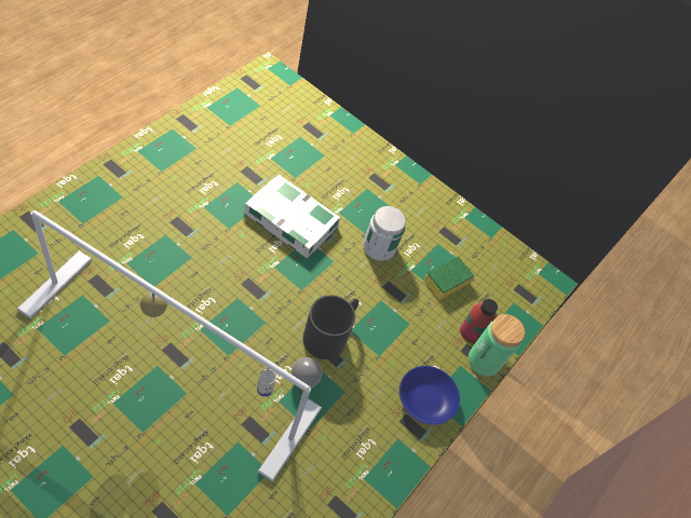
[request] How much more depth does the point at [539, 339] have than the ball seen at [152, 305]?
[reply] 1.18 m
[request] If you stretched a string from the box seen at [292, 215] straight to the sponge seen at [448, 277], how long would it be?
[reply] 0.35 m
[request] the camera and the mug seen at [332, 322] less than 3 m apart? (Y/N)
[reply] Y
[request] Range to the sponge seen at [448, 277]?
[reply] 1.49 m
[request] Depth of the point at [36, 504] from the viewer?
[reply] 1.15 m
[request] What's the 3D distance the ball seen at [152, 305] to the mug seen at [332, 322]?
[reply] 0.39 m
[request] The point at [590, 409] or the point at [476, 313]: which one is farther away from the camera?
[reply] the point at [590, 409]
